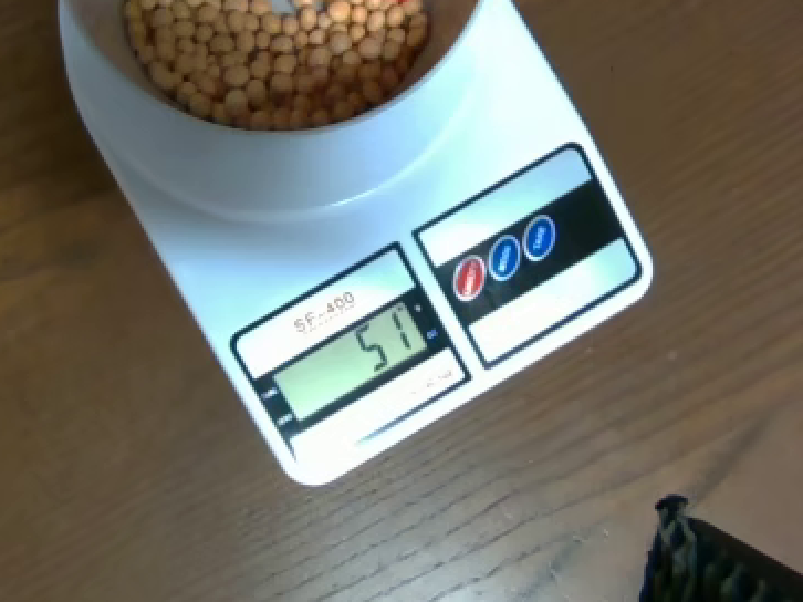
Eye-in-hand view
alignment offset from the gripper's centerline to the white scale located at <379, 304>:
0.024 metres right; 0.037 metres down
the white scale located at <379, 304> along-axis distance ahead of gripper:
0.153 metres
